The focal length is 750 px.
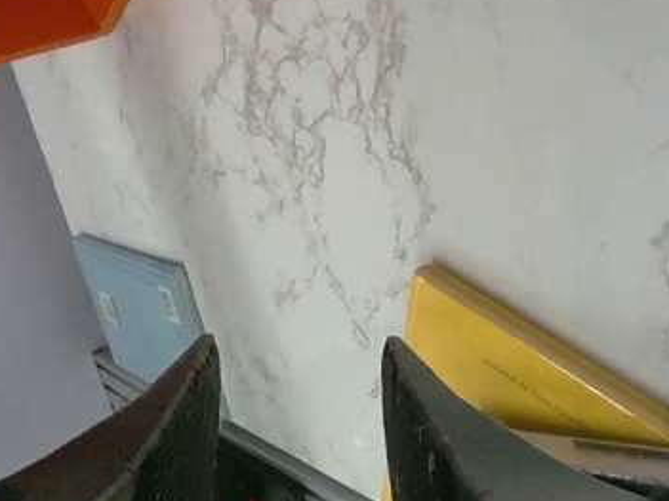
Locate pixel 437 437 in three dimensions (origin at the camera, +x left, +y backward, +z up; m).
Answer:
(-0.013, -0.095, -0.024)

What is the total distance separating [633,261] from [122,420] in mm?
236

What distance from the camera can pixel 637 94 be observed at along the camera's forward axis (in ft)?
0.852

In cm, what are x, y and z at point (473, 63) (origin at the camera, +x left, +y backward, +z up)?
(-5.7, -30.6, 7.6)

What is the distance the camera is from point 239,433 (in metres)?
0.645

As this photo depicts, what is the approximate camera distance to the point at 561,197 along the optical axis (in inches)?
11.81

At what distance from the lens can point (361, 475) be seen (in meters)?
0.515

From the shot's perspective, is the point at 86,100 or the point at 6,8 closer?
the point at 6,8

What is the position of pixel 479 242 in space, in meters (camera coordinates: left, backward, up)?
(-0.066, -0.344, 0.004)

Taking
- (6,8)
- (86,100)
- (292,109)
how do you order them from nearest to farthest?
(292,109), (6,8), (86,100)

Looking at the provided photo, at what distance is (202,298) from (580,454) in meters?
0.356

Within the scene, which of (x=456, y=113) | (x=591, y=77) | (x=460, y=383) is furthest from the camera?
(x=460, y=383)

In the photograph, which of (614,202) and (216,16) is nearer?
(614,202)

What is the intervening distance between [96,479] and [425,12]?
0.274 m

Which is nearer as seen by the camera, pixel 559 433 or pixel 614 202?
pixel 614 202

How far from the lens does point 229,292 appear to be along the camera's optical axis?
21.85 inches

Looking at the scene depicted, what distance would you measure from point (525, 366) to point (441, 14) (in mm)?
156

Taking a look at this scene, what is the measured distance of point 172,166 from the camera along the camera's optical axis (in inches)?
21.46

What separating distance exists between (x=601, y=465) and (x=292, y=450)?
0.326 m

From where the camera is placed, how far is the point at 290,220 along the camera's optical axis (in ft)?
1.492

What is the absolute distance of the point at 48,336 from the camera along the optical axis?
0.857m

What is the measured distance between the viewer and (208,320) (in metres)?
0.606

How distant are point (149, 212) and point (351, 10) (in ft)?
1.040
